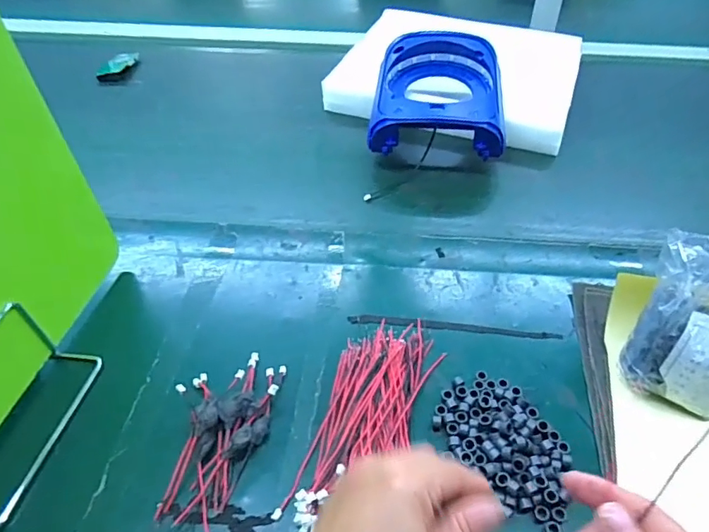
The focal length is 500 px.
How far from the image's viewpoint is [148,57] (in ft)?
2.737

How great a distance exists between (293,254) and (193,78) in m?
0.452

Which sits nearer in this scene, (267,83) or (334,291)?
(334,291)

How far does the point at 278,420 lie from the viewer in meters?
0.416

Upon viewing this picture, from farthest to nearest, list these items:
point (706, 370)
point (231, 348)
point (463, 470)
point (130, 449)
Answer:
point (231, 348) → point (130, 449) → point (706, 370) → point (463, 470)

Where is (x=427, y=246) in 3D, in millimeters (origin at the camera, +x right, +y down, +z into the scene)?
(82, -21, 549)

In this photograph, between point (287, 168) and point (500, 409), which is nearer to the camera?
point (500, 409)

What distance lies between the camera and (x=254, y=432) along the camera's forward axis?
0.395 metres

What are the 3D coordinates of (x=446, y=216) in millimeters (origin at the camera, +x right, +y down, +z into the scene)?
(111, -60, 593)

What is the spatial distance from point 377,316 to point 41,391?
11.45 inches

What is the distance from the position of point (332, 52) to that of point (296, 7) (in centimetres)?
111.2

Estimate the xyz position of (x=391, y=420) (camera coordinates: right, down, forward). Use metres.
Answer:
(0.030, 0.124, 0.397)

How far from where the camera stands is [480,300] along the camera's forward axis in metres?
0.493

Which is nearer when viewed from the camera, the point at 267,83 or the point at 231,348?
the point at 231,348

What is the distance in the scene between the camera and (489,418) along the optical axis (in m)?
0.387

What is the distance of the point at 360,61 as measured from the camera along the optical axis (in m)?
0.741

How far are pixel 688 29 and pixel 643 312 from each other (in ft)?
4.632

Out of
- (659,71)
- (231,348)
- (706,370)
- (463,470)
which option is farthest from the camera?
(659,71)

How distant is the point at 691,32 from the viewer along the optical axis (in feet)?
4.478

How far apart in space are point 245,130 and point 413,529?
0.634 meters

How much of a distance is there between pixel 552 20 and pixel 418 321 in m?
0.630

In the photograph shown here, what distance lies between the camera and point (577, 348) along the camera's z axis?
17.49 inches

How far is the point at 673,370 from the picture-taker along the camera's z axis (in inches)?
14.48
